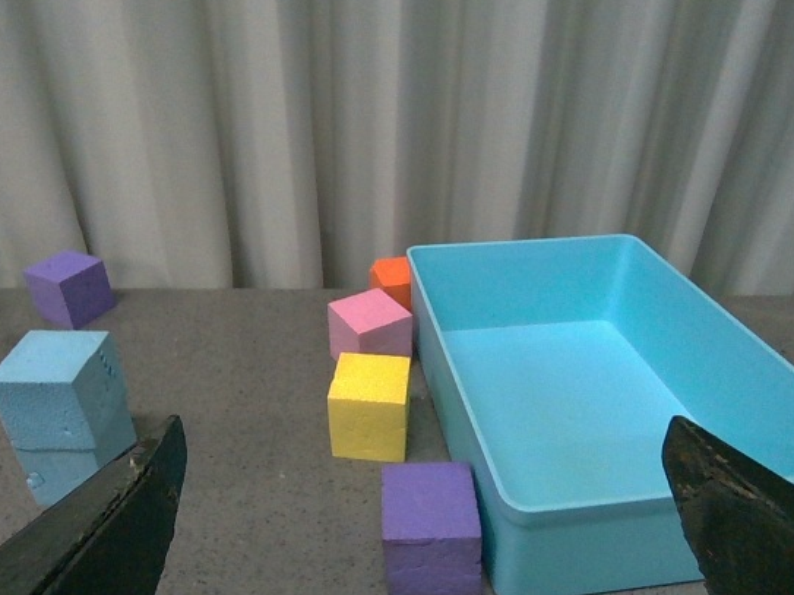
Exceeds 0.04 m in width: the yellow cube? Yep.
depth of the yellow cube Approximately 0.438 m.
